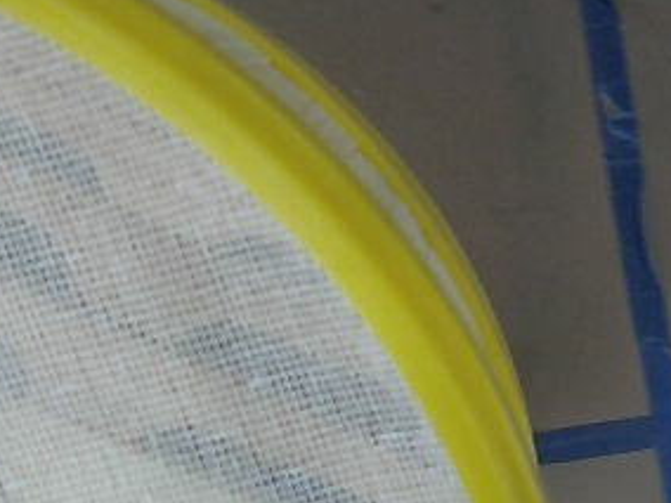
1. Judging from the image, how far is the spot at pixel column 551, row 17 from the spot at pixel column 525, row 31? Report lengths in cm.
0.8
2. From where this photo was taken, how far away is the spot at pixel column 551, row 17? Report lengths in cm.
29.0
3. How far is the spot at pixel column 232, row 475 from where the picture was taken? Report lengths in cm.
16.2
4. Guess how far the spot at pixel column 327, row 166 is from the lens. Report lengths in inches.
5.0
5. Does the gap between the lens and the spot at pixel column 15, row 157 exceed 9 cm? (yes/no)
yes
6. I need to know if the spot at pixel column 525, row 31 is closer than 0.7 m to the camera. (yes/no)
yes
